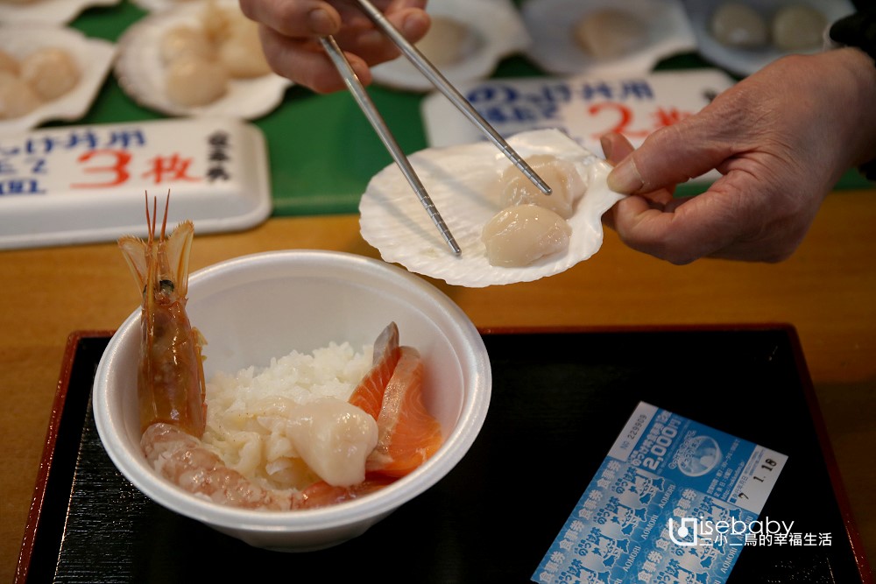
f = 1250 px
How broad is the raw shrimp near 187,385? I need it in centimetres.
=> about 2.6 cm
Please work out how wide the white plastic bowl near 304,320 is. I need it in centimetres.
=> about 15.3 cm
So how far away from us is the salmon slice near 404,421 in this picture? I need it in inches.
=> about 18.4 in
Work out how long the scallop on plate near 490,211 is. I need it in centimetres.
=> about 10.9 cm
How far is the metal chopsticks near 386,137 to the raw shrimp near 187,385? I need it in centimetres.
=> about 12.9 cm
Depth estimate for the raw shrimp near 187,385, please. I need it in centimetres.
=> about 46.5 cm
